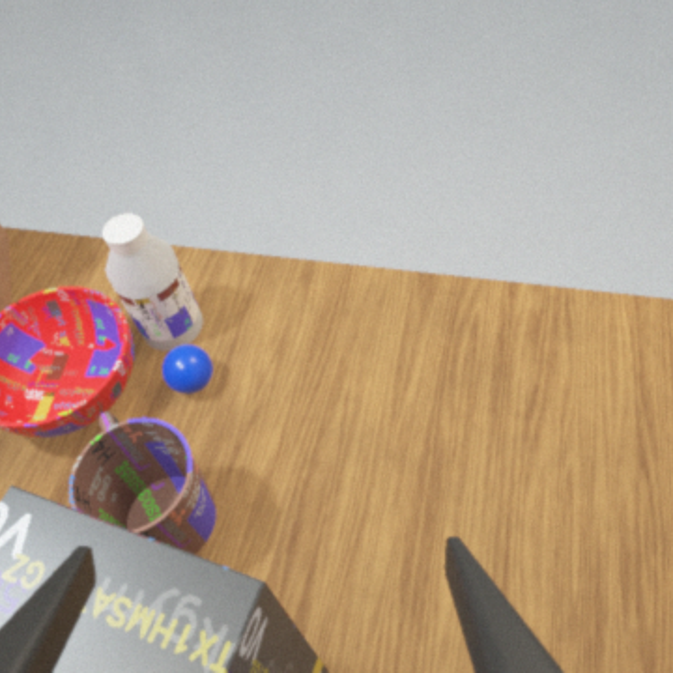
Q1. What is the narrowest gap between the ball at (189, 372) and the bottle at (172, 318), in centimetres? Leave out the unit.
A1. 2.0

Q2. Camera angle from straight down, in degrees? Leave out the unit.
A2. 36

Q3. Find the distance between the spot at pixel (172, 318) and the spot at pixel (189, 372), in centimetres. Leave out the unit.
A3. 5.5

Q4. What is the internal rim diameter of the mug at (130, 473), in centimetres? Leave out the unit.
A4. 7.4

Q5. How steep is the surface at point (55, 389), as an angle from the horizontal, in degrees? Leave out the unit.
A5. 0

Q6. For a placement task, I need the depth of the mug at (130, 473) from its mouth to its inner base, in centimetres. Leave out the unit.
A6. 8.0

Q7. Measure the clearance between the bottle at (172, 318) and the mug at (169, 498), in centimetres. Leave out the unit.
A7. 9.1

